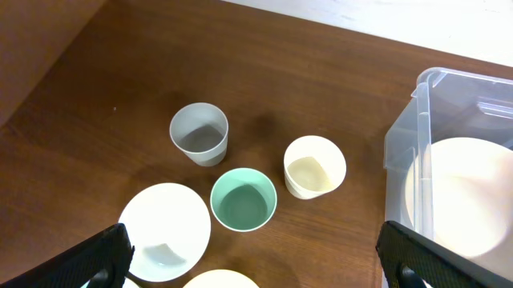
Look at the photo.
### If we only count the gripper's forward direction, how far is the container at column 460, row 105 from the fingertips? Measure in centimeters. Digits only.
27.6

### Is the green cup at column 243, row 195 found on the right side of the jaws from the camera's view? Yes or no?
No

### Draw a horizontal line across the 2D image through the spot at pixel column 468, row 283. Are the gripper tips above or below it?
Above

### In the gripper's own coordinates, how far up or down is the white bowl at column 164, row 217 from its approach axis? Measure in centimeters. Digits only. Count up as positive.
-18.7

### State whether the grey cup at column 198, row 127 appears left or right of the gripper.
left

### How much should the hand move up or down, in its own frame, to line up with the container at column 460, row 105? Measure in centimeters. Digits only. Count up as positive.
-3.6

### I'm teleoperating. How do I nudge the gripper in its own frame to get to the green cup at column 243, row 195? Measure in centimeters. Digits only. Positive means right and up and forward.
[-2.1, -16.4, +24.1]

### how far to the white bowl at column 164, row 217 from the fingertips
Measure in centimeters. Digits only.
31.8

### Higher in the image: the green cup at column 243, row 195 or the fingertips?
The green cup at column 243, row 195

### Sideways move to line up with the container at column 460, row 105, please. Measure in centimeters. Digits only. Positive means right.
+28.2

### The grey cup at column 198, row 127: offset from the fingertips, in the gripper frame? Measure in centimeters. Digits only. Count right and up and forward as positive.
[-9.1, -8.1, +30.2]

